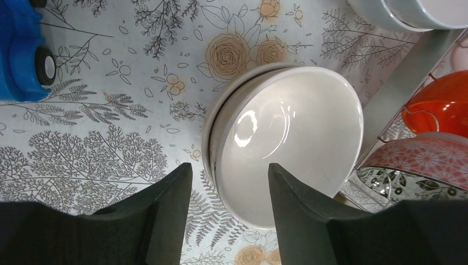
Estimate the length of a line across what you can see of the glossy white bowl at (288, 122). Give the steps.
Physical size: about 10.4 cm
Edge pixels: (215, 178), (359, 103)
Size in the image = sqrt((359 - 215)^2 + (178 - 103)^2) = 162 px
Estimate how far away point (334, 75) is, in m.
0.141
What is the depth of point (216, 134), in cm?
14.0
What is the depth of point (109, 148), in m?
0.201
